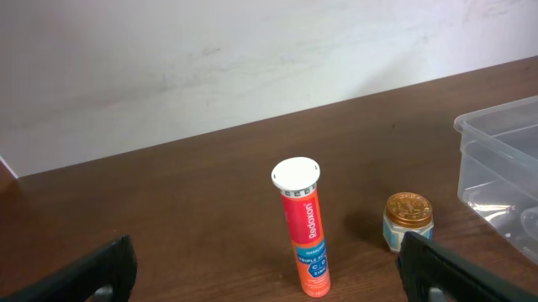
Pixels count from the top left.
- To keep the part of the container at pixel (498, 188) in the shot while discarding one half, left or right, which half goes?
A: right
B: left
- B
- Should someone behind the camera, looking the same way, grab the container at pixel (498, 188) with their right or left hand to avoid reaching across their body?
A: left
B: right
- B
